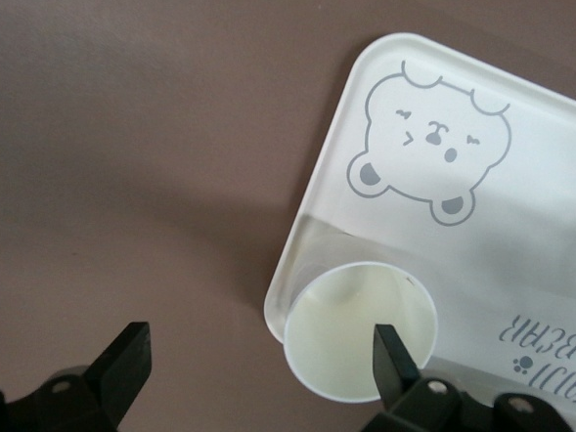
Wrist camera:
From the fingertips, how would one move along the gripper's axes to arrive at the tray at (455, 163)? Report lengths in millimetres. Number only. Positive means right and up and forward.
124, 80, 97
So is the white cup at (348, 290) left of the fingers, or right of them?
right
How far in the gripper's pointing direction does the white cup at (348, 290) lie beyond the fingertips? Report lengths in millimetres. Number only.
98
